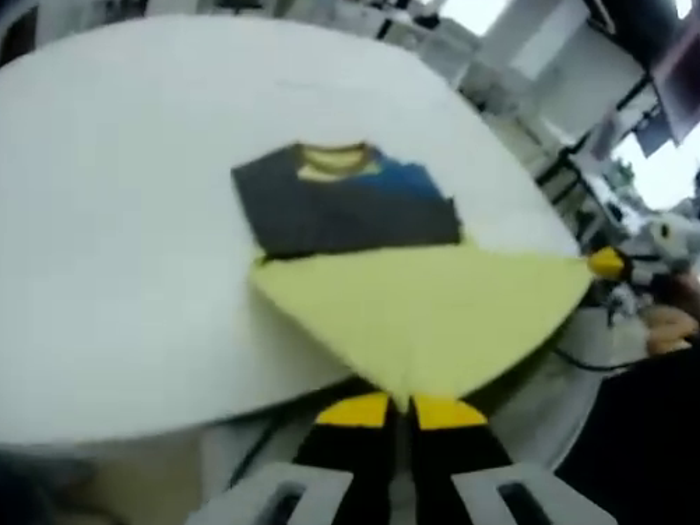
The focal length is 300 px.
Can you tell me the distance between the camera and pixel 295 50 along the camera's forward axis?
2.232 ft

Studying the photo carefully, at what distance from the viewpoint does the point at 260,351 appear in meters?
0.27

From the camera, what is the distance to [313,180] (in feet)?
1.34

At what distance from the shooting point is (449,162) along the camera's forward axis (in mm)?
604

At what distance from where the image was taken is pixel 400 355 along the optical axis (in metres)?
0.13

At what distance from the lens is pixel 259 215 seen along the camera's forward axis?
1.127ft

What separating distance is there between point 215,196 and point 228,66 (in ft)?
1.36

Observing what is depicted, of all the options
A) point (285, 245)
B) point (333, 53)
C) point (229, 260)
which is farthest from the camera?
point (333, 53)

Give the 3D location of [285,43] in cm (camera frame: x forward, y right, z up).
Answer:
(69.3, -22.0, 64.1)

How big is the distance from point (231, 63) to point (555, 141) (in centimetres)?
237.8

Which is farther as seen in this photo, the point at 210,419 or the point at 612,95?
the point at 612,95

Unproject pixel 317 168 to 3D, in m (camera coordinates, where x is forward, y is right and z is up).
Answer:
(0.425, -0.050, 0.139)

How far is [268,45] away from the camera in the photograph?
0.65m

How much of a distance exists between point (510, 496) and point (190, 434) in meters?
0.25

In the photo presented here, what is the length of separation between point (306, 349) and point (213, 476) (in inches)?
6.24

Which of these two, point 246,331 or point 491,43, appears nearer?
point 246,331

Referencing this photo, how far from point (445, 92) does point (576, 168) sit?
541 millimetres

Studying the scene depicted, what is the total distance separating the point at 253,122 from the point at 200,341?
1.183ft

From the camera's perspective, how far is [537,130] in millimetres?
3976

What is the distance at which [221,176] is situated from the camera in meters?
0.36

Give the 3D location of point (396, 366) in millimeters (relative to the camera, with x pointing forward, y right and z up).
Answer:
(125, 20, -46)

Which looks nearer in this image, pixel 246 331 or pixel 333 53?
pixel 246 331

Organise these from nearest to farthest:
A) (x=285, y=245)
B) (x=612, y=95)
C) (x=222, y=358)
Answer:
(x=222, y=358)
(x=285, y=245)
(x=612, y=95)
